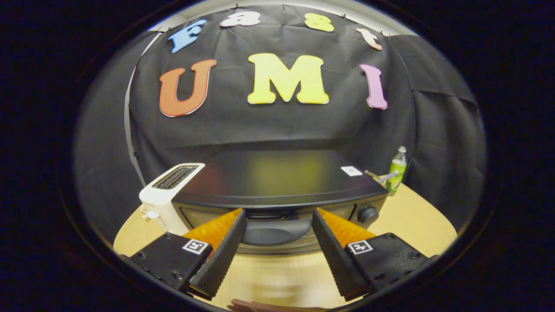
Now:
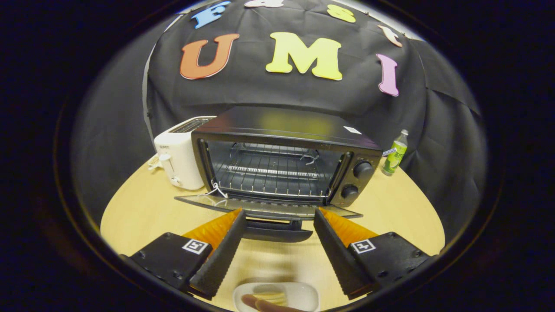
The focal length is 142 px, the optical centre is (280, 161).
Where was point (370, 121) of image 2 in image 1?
[363, 142]
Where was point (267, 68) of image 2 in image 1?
[249, 100]
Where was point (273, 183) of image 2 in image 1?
[273, 235]
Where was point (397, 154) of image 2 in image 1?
[398, 175]
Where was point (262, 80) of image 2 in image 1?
[245, 114]
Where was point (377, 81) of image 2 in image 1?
[364, 96]
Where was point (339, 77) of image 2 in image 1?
[325, 100]
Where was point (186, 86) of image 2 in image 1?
[167, 124]
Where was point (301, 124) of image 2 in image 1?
[293, 175]
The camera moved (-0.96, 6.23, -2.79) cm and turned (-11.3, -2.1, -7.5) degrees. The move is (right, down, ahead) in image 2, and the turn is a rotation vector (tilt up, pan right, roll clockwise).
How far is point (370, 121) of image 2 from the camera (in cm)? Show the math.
In image 1: (363, 142)
Lens distortion: too large to triangulate
Depth by eye ≈ 57.5 cm
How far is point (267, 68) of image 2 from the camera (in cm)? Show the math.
In image 1: (249, 100)
Lens distortion: too large to triangulate
Depth by eye ≈ 47.0 cm
